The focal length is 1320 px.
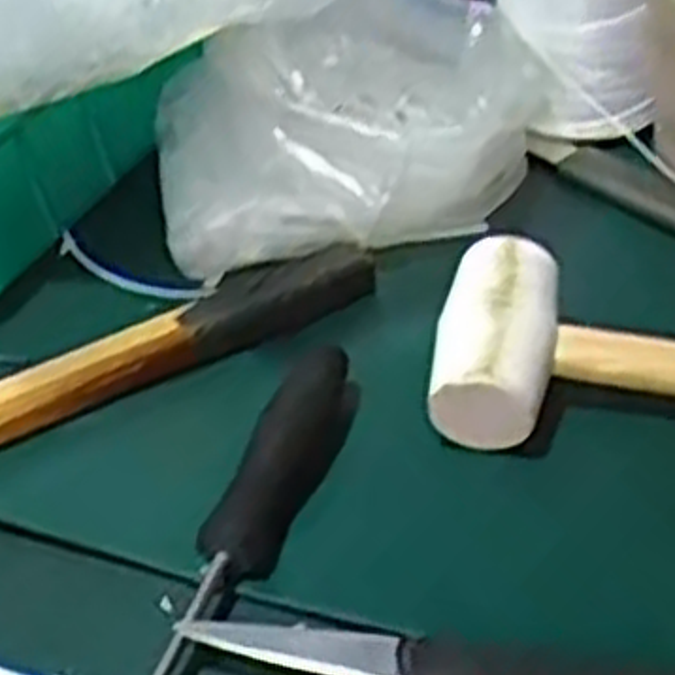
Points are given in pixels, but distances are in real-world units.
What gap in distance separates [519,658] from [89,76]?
30.8cm

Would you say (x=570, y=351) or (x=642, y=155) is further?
(x=642, y=155)

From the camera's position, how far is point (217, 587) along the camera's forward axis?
17.72 inches

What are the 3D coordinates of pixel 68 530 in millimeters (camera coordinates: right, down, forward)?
(-99, 71, 486)

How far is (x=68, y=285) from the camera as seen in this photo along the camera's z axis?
1.998 ft

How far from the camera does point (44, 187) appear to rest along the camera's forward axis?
1.993 feet

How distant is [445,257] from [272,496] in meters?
0.159

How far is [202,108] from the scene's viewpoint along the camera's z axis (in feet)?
2.070

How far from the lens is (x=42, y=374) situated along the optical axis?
0.514 m

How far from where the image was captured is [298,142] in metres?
0.582

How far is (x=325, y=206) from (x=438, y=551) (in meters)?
0.165

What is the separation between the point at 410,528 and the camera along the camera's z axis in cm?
51.0

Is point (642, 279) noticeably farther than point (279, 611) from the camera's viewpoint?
Yes

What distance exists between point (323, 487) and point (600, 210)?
215 millimetres

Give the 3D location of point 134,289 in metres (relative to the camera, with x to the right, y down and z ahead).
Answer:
(-0.091, -0.021, 0.598)

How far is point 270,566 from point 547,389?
125 mm

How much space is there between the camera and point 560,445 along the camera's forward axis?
518 mm

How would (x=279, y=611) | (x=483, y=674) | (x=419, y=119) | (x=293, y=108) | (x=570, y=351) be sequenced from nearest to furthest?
(x=483, y=674)
(x=279, y=611)
(x=570, y=351)
(x=293, y=108)
(x=419, y=119)

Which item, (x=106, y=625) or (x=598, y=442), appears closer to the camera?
(x=106, y=625)

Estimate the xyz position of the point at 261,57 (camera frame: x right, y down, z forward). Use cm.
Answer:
(-3.4, -12.4, 59.1)

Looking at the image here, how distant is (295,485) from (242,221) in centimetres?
14.5

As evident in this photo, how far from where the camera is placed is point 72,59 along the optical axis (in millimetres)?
549

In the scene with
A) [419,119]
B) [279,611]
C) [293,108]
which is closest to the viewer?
[279,611]
